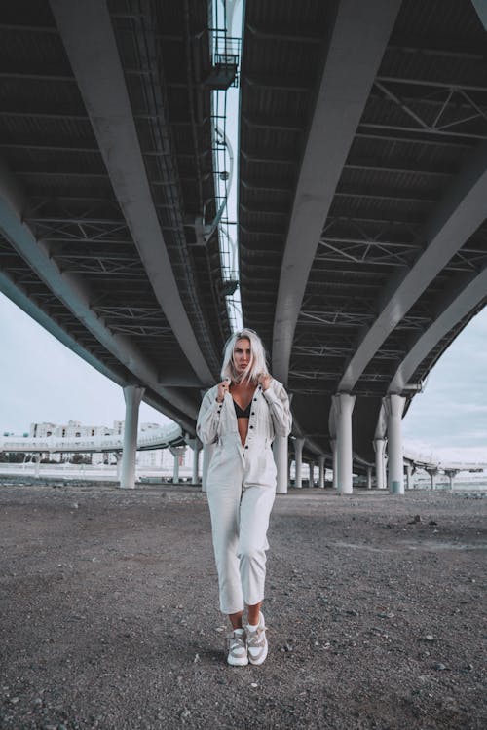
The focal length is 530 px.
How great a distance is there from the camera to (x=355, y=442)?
7856 centimetres

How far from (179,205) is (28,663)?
14.5m

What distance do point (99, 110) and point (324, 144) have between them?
5.38m

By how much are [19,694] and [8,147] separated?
15707mm

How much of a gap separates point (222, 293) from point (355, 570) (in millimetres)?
18590

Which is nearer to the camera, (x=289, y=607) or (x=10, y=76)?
(x=289, y=607)

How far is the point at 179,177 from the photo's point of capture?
15703mm

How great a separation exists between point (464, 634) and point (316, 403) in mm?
53703

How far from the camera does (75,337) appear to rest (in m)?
34.6

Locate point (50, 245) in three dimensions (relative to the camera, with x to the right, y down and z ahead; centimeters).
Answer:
(-767, -473, 2091)

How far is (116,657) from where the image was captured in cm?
349

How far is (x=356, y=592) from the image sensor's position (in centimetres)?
571

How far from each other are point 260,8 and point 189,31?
5.33 feet

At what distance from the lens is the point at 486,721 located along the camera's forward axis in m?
2.65

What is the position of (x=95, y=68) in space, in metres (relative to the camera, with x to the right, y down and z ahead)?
(-3.00, -6.03, 10.72)

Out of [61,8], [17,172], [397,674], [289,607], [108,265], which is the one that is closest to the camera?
[397,674]

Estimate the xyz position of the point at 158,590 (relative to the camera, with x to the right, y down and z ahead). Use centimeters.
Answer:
(-91, 240, 560)

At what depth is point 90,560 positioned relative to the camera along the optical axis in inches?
297

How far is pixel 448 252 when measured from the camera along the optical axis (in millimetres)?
19172

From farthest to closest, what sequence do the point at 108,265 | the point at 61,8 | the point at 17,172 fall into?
1. the point at 108,265
2. the point at 17,172
3. the point at 61,8

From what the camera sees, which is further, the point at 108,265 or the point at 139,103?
the point at 108,265

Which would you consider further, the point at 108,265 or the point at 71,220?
the point at 108,265

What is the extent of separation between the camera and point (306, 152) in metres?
13.4
